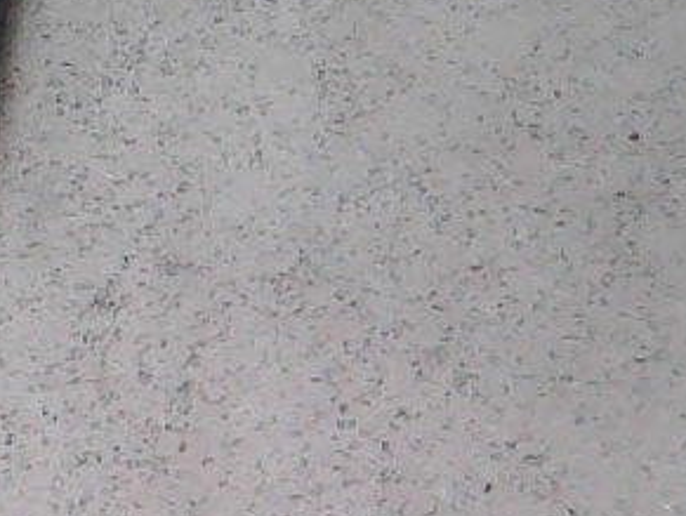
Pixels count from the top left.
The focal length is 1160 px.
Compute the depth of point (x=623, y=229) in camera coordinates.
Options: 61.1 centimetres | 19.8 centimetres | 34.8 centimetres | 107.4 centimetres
34.8 centimetres
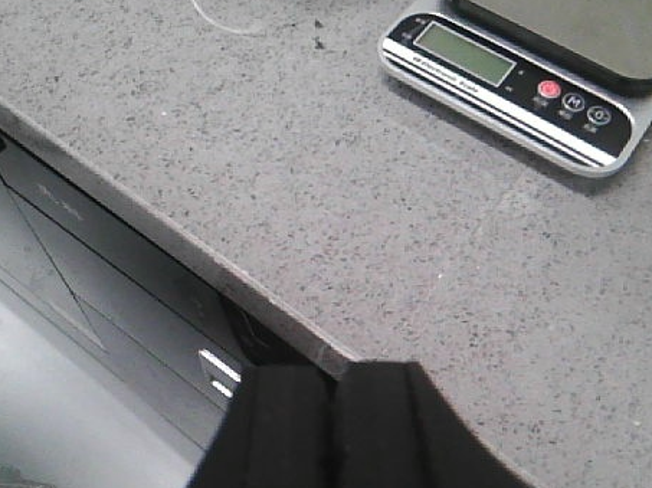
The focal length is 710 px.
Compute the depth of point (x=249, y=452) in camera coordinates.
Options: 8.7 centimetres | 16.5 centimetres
8.7 centimetres
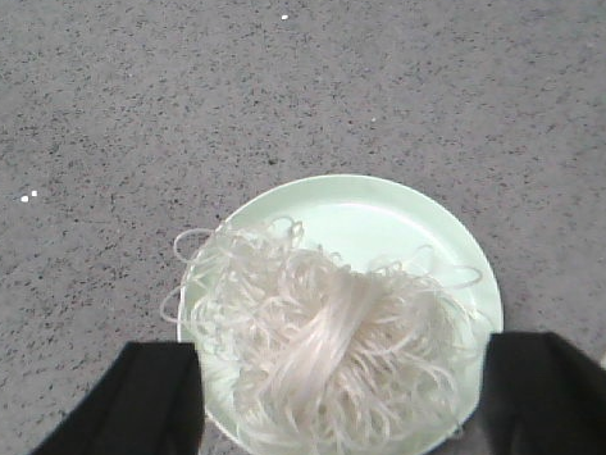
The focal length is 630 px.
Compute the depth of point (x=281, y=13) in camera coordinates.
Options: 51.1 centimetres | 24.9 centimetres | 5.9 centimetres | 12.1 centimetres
51.1 centimetres
